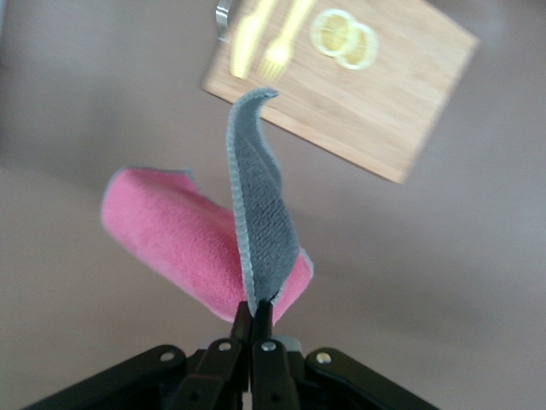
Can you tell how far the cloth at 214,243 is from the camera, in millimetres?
The depth is 176 millimetres.
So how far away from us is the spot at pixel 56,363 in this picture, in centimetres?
52.4 centimetres from the camera.
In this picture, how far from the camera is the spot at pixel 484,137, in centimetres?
Maybe 55.6 centimetres.
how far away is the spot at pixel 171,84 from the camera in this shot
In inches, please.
Looks like 17.4 inches.
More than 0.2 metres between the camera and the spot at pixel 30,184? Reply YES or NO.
YES
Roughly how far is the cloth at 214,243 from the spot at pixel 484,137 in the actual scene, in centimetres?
roughly 55.9 centimetres
